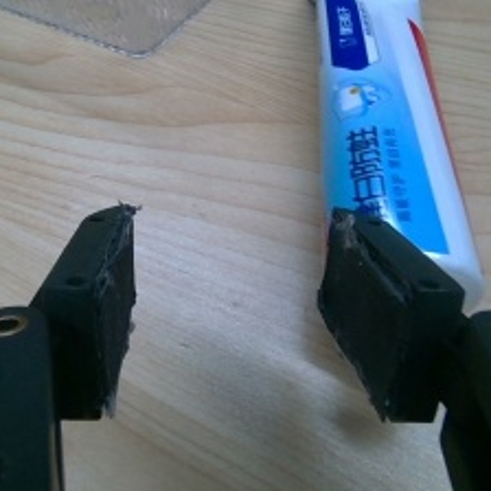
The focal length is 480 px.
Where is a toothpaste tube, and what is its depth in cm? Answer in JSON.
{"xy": [389, 169], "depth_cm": 11.8}
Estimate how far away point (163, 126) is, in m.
0.185
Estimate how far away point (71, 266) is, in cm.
8.0
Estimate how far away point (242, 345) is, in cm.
13.4
